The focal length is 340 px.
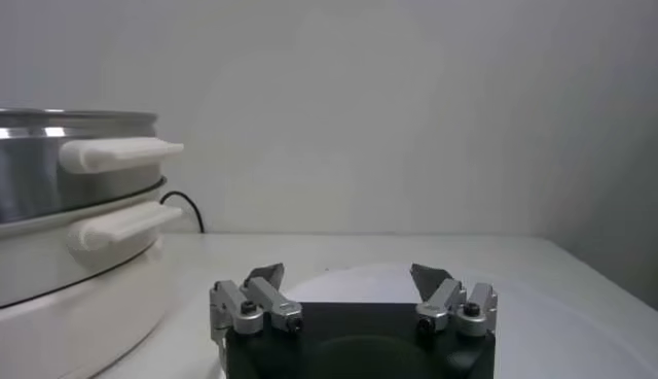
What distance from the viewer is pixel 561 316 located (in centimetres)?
33.4

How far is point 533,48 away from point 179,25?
0.594 meters

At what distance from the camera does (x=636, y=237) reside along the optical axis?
583 mm

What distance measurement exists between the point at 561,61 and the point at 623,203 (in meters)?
0.267

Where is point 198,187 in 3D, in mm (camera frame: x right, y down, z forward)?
(-254, -6, 637)

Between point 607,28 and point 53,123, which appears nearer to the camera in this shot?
point 53,123

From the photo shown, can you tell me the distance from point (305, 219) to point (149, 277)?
32.8cm

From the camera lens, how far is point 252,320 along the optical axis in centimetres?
14.0

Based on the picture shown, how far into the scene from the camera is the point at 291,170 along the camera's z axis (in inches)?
24.05

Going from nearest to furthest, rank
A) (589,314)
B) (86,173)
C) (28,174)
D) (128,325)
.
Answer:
(28,174) → (86,173) → (128,325) → (589,314)

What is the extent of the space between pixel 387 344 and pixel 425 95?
19.54 inches

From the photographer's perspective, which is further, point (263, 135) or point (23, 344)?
point (263, 135)

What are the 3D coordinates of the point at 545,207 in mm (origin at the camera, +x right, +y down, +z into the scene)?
(372, 29, 584)

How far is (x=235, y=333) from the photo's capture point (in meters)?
0.141

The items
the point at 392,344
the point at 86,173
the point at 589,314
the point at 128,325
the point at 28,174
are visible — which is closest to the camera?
the point at 392,344

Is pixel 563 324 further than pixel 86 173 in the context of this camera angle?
Yes

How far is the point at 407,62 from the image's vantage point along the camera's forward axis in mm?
550

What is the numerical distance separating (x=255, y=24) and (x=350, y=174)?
0.303 metres

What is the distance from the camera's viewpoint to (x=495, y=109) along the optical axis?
554 millimetres

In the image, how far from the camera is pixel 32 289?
24.0cm

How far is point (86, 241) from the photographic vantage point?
24.9 centimetres

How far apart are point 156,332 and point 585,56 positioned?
706mm

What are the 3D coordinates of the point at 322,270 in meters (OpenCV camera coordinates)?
(-0.015, 0.114, 0.486)
